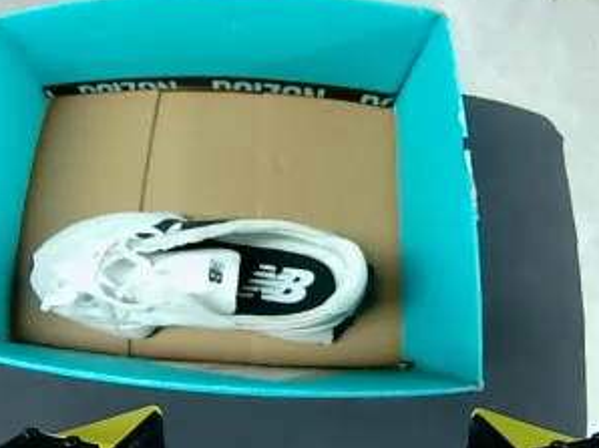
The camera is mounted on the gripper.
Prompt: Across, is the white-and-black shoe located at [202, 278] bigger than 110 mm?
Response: No.

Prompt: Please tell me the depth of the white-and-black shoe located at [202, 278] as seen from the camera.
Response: Roughly 29.5 cm.

